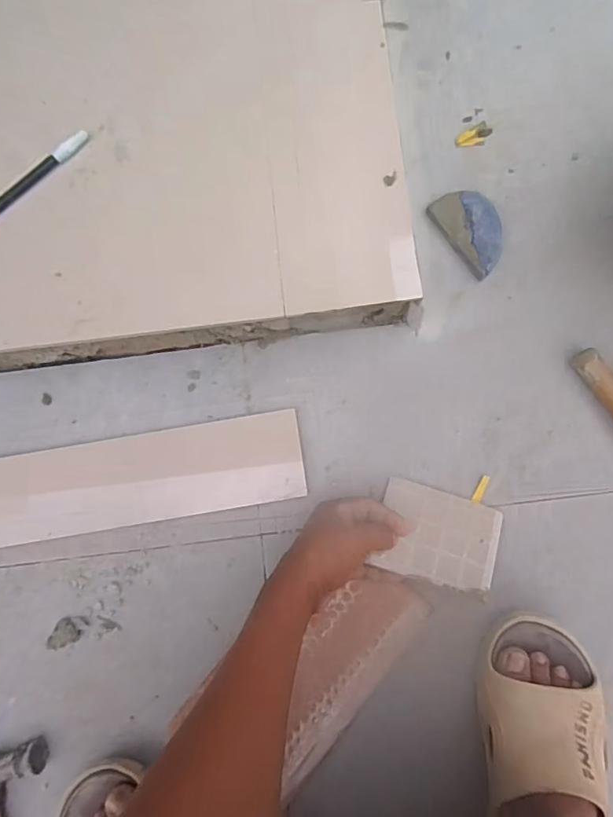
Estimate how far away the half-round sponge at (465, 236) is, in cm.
55.2
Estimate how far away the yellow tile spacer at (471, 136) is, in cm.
56.5
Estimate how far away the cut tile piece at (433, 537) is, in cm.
50.1
